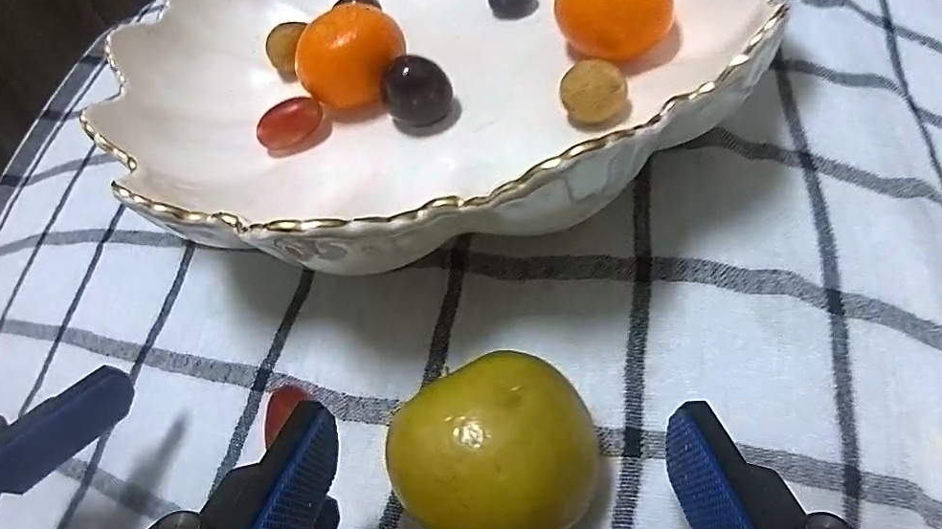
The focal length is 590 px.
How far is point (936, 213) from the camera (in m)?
0.149
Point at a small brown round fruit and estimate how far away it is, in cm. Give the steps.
Location: (591, 88)
Edge pixels: (563, 106), (623, 76)
Size in pixels = sqrt((623 - 563)^2 + (106 - 76)^2) = 67 px
Actual size ≈ 2.2 cm
Distance from the camera = focal length * actual size / size in pixels = 590 * 2.2 / 67 = 19.4 cm
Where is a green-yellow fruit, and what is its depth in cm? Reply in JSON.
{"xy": [495, 447], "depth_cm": 11.1}
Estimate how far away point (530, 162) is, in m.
0.195
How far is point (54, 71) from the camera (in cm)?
77.6
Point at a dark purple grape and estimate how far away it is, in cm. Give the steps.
Location: (415, 88)
Edge pixels: (417, 55), (417, 126)
Size in pixels = 126 - 55 = 71 px
Actual size ≈ 2.6 cm
Distance from the camera = focal length * actual size / size in pixels = 590 * 2.6 / 71 = 21.6 cm
